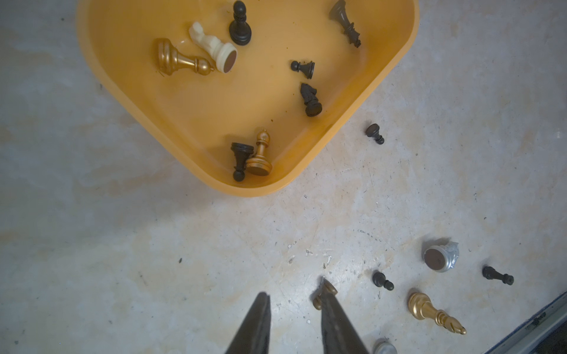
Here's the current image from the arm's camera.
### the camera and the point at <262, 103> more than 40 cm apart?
no

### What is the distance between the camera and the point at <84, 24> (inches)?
approximately 4.5 in

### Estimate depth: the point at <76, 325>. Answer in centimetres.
approximately 15.8 cm

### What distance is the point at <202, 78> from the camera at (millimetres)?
approximately 186 mm

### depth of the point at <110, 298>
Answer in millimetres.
approximately 164 mm

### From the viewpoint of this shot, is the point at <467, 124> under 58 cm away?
yes

